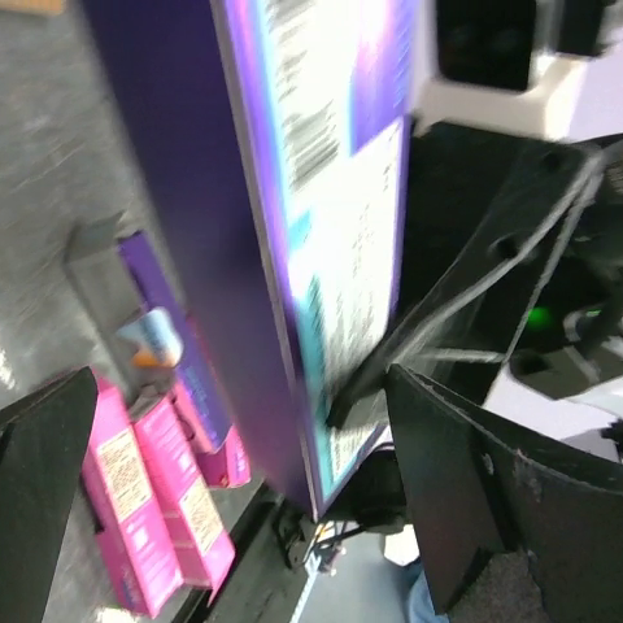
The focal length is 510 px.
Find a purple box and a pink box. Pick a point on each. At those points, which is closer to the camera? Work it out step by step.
Purple box: pixel (265, 107), depth ≈ 7.9 cm
Pink box: pixel (135, 541), depth ≈ 34.7 cm
Comparison: 7.9 < 34.7
Closer to the camera: purple box
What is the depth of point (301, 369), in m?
0.125
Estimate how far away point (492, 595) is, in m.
0.085
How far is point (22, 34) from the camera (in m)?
0.387
